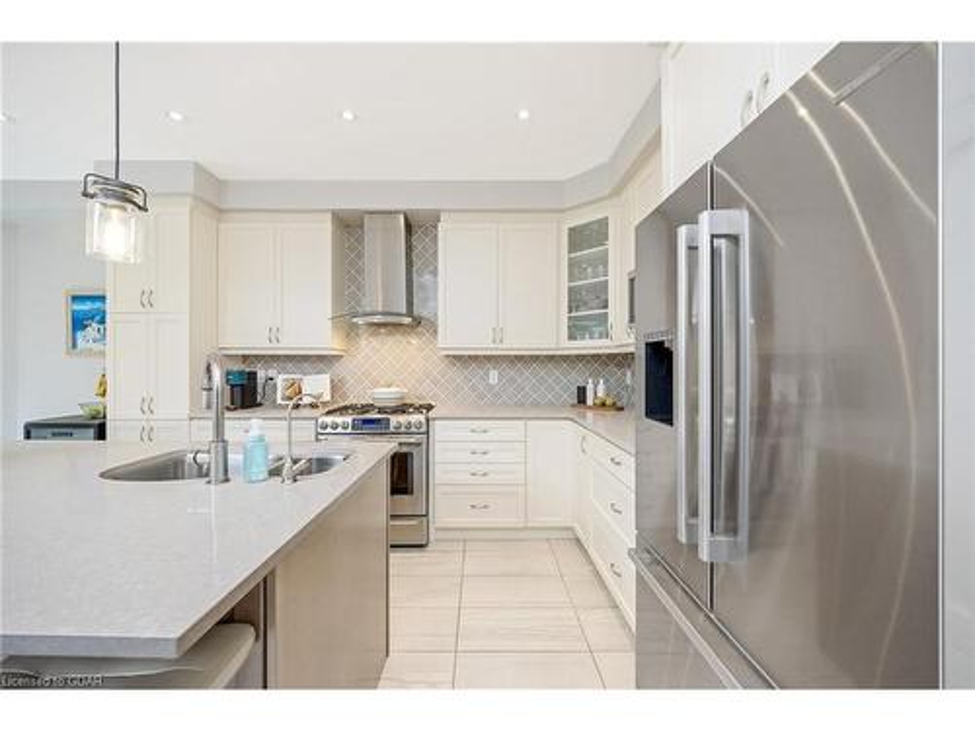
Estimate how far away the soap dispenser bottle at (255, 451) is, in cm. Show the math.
Endpoints: (256, 419), (255, 482)
Physical size: about 18.5 cm
Apparent size = sqrt((256 - 255)^2 + (482 - 419)^2) = 63 px
Focal length: about 480 px
Distance from the camera = focal length * physical size / apparent size = 480 * 18.5 / 63 = 141.0 cm
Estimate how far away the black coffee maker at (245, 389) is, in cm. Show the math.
Endpoints: (242, 368), (242, 409)
Physical size: about 31.9 cm
Apparent size = 409 - 368 = 41 px
Distance from the camera = focal length * physical size / apparent size = 480 * 31.9 / 41 = 373.5 cm
